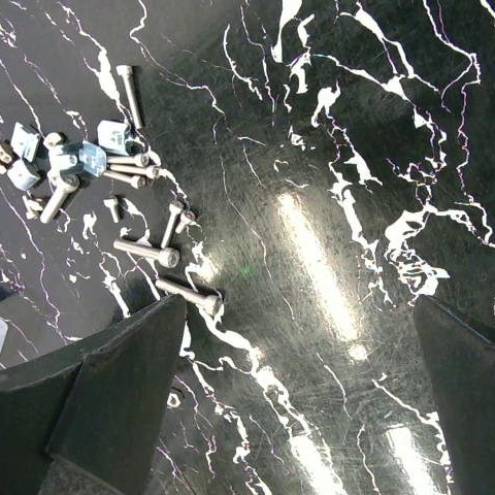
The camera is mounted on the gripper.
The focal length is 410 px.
Only counting the approach direction, the short screw located at (x=66, y=185) is forward of the fingertip plane by 12.4 cm.
The side of the gripper that the short screw located at (x=66, y=185) is on is the left.
